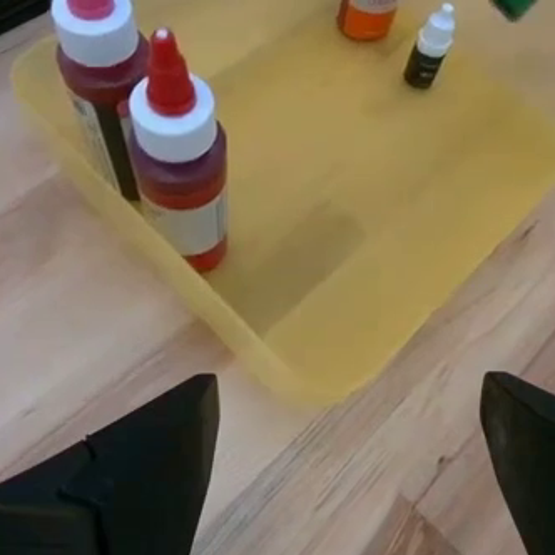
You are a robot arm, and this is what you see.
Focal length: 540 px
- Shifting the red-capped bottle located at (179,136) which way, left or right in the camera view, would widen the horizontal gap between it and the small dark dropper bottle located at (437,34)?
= left
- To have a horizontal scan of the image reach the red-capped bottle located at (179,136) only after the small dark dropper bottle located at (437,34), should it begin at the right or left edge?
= right
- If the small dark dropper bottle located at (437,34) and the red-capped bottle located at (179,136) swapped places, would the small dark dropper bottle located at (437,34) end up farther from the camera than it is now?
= no
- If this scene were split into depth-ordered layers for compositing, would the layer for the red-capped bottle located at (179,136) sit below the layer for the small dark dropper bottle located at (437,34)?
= no
